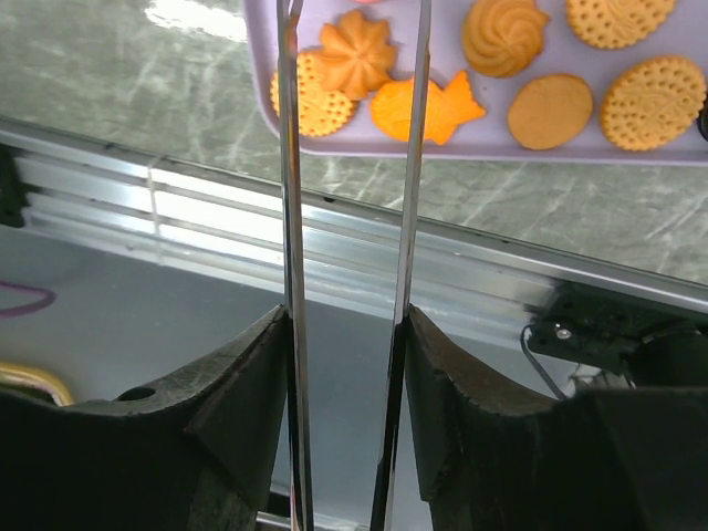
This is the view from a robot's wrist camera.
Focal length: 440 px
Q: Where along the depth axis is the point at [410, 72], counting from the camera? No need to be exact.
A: 238 millimeters
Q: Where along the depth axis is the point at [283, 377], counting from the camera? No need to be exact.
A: 132 millimeters
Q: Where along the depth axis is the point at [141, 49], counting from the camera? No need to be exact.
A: 256 millimeters
